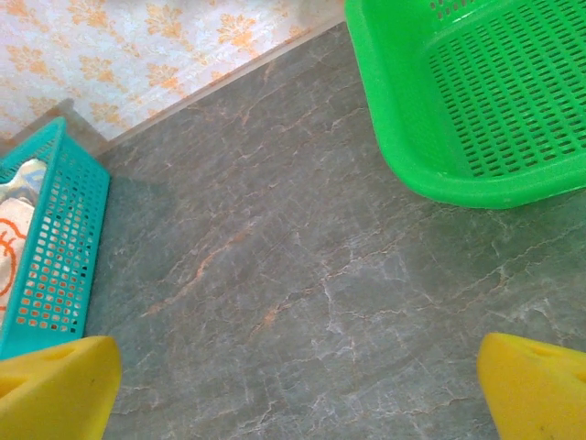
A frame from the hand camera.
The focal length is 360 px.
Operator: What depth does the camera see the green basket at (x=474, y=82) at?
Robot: Roughly 31.1 cm
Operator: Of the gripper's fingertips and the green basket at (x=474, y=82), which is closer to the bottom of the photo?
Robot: The gripper's fingertips
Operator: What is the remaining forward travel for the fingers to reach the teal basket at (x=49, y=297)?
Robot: Roughly 27.1 cm
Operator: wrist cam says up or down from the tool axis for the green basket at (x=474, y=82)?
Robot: Up
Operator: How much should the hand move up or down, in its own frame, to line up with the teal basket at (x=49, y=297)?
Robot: 20.0 cm down
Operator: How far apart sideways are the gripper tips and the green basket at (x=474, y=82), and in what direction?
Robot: 15.5 cm right
